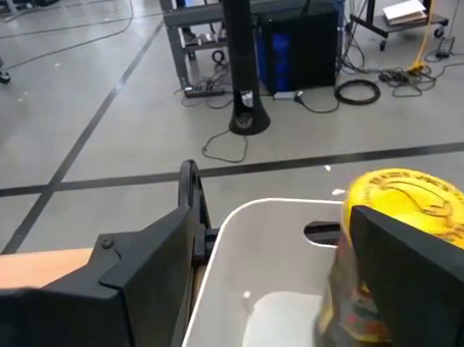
Tell me the horizontal and vertical moves to align the end effector with the yellow lid at pixel column 401, row 192. Answer in a sentence.
You point straight at the yellow lid at pixel column 401, row 192 after moving 2.0 inches to the right and 0.2 inches up.
Given the gripper's current pointing direction, how far ahead of the fingertips is the yellow lid at pixel column 401, row 192? Answer in a sentence.
Projected onto the approach axis, the distance from the fingertips to the yellow lid at pixel column 401, row 192 comes to 0.7 inches.
